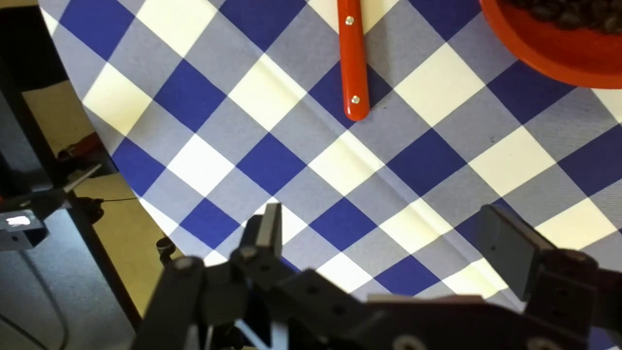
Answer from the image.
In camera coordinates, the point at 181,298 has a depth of 3.6 inches.
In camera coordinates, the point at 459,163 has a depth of 10.8 inches.
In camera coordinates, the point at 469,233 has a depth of 12.0 inches.
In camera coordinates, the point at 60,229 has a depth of 12.3 inches.
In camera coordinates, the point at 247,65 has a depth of 10.1 inches.
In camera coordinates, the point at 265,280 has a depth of 4.0 inches.
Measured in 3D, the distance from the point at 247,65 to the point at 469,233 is 8.9 inches.
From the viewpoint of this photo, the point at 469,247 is 12.2 inches away.
